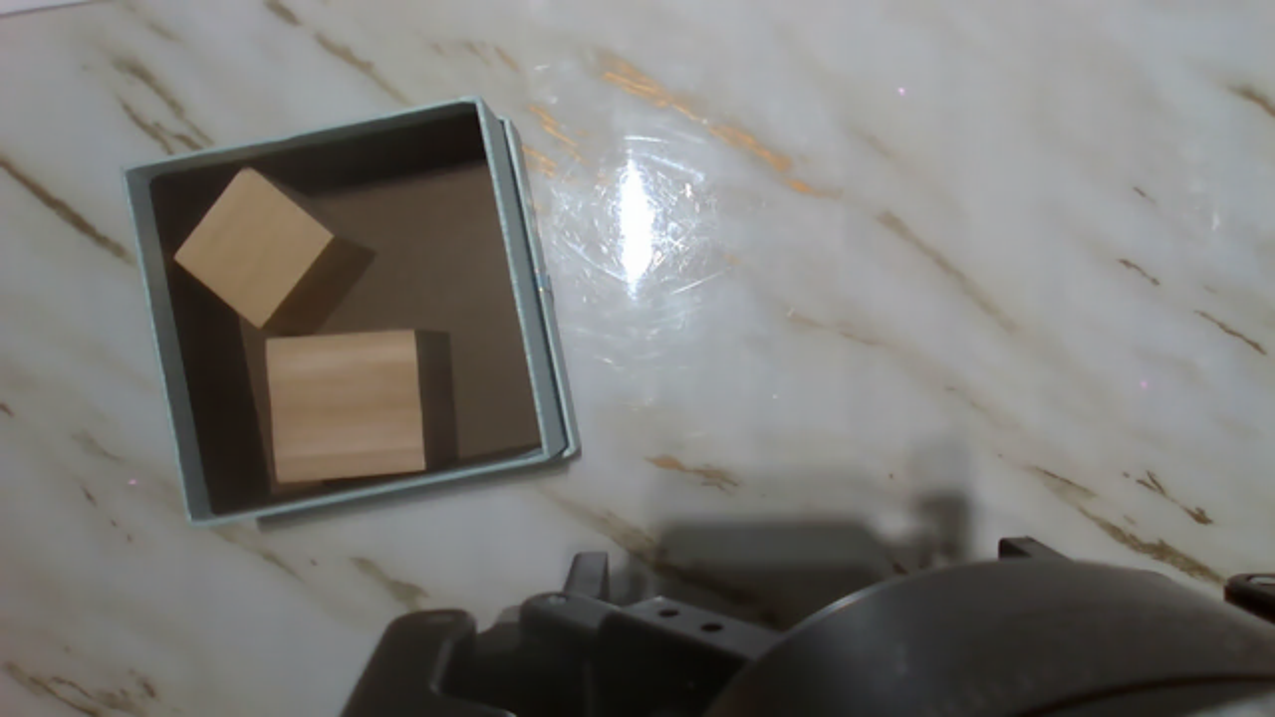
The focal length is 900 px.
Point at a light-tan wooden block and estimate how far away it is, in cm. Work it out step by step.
Location: (263, 251)
Opposite edges: (234, 307), (308, 211)
Size in the image = √((308 − 234)² + (307 − 211)²) = 121 px
True size ≈ 5.0 cm
Distance from the camera = focal length × true size / size in the image = 900 × 5.0 / 121 = 37.2 cm
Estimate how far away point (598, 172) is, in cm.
42.6
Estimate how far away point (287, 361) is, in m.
0.364
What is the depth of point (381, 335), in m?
0.364
